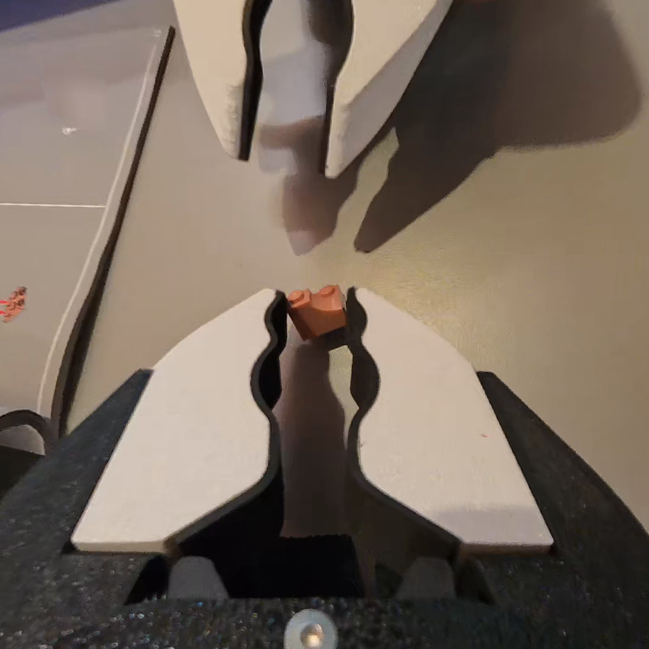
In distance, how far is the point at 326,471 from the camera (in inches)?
5.57

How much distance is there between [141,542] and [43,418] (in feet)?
0.421

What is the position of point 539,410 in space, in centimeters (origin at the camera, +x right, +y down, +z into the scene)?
(6.2, 2.5, 13.1)

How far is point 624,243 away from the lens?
0.448 feet

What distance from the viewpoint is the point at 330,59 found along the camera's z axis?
0.184 meters

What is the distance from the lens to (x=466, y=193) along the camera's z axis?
15.4cm

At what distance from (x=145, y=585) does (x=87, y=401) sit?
132 mm

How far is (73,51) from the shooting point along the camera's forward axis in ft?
0.740

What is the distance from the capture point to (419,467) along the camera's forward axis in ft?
0.240

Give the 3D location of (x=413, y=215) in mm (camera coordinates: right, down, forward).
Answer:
(31, -38, 157)

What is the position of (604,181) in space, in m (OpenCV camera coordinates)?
(0.088, -0.045, 0.143)

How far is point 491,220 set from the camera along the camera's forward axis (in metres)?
0.149

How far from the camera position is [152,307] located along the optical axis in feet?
0.575

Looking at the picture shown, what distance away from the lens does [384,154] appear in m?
0.166
